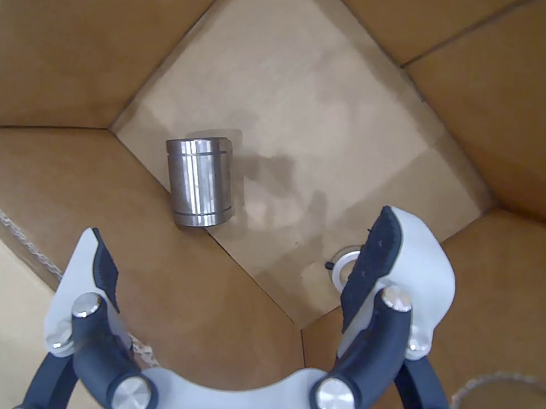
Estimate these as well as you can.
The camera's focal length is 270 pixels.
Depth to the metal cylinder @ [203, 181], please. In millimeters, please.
Roughly 211 millimeters.

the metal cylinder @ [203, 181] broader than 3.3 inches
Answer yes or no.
no

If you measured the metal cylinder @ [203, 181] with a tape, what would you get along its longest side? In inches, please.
About 2.9 inches.

